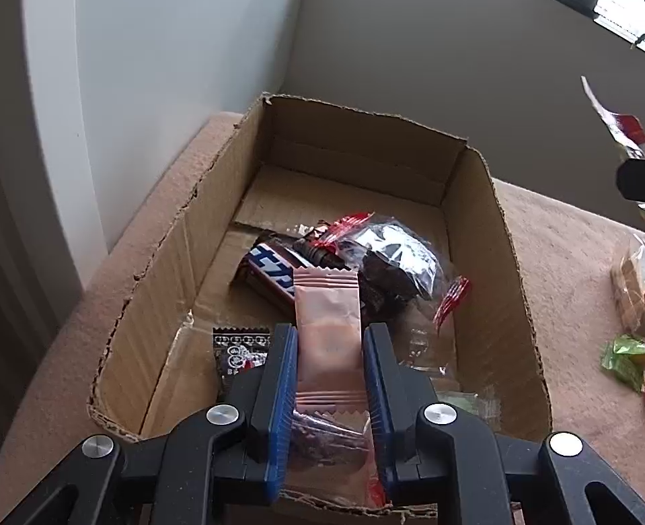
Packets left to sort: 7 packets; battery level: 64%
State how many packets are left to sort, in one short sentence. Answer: There are 7 packets left to sort.
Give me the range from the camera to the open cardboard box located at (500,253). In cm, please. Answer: about 22.3 cm
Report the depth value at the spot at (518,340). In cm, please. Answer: about 18.0 cm
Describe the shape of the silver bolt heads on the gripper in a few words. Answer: Round and flat
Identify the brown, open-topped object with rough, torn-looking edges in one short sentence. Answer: It is a cardboard box.
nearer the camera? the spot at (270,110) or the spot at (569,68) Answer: the spot at (270,110)
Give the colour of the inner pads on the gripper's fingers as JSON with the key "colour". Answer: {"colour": "blue"}
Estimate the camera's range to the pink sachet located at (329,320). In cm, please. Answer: about 13.4 cm
